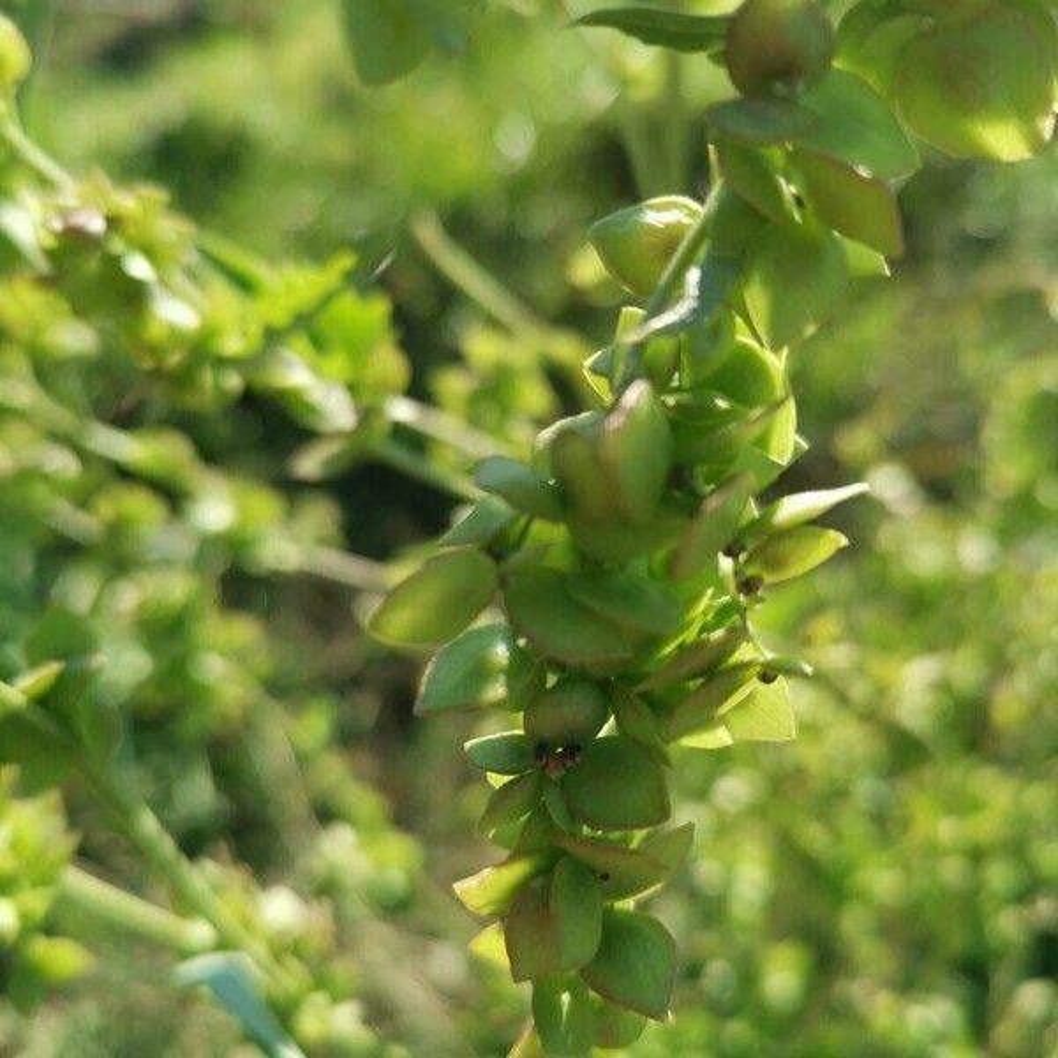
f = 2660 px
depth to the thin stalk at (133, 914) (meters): 0.296
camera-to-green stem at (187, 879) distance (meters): 0.294
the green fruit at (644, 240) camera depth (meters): 0.209
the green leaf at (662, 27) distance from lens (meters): 0.202
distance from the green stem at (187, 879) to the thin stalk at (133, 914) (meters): 0.008
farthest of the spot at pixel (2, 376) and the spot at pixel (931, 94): spot at pixel (2, 376)
